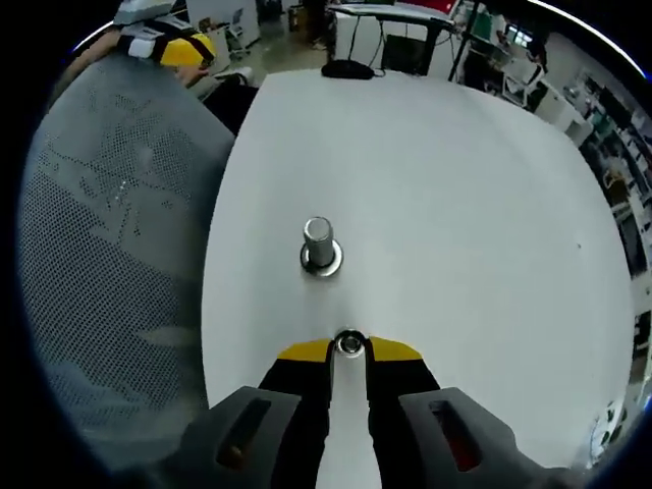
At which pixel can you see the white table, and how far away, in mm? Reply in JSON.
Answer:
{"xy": [458, 204], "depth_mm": 244}

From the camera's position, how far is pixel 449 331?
0.183m

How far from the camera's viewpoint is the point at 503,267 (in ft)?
0.700

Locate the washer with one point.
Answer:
(349, 343)

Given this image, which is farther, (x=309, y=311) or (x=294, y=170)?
(x=294, y=170)

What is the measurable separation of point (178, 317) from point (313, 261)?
6.70 inches

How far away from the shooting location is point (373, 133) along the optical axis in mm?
286

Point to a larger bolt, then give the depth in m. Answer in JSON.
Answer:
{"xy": [320, 248], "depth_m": 0.148}

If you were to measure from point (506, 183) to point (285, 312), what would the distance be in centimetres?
38.1

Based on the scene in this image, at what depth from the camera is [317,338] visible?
17.6 centimetres

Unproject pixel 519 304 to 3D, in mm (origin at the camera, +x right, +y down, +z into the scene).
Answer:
(228, 75, 195)

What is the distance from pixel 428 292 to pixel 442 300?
18mm

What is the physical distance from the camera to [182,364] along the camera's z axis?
0.157 m

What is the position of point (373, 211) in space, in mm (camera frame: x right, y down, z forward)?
(37, -36, 231)

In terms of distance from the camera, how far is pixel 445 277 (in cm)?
20.5

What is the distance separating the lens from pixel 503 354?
0.172m

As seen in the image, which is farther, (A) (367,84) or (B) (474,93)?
(B) (474,93)

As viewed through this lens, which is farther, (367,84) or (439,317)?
(367,84)

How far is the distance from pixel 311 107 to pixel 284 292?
11.87 inches

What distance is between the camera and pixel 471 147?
11.80 inches
